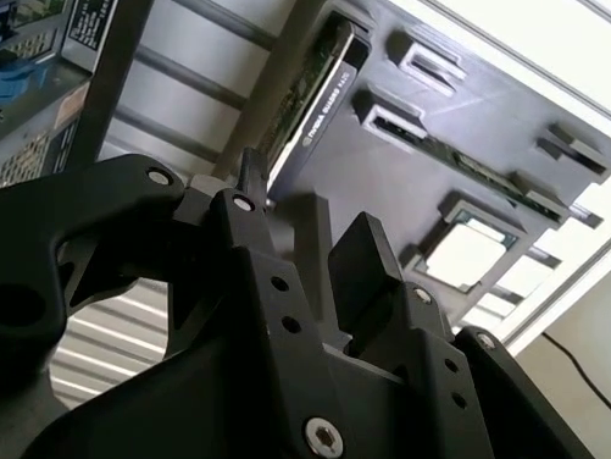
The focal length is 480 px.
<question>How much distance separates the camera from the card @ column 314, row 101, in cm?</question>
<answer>20.6</answer>
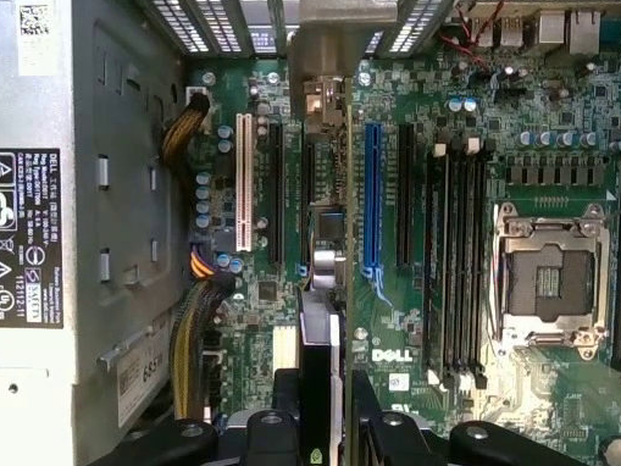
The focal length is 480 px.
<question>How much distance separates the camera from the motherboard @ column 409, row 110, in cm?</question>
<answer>30.9</answer>
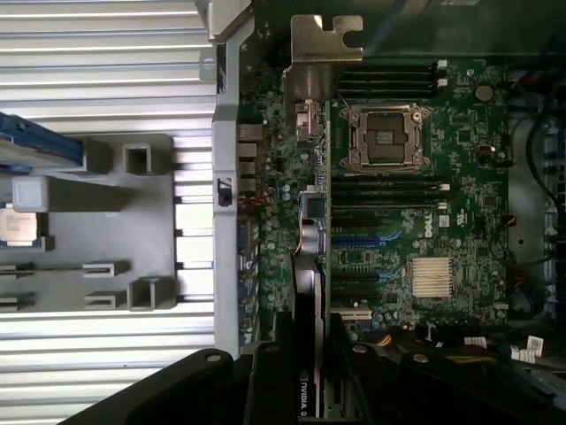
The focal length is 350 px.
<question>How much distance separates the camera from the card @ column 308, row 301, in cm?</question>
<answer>14.5</answer>
